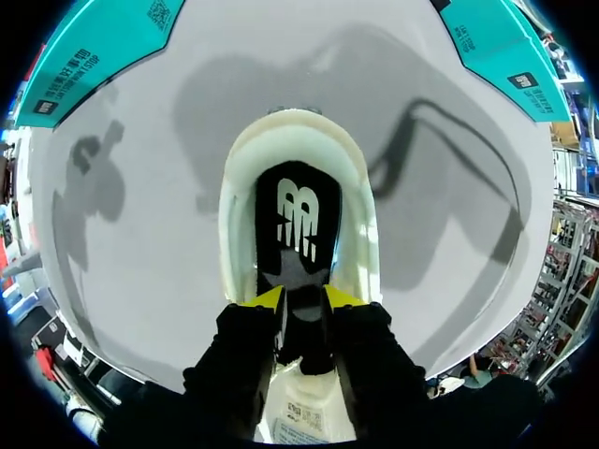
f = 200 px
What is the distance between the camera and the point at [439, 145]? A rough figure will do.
17 centimetres.
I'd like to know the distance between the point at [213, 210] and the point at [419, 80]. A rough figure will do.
26 centimetres.
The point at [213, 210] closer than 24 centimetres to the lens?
Yep.
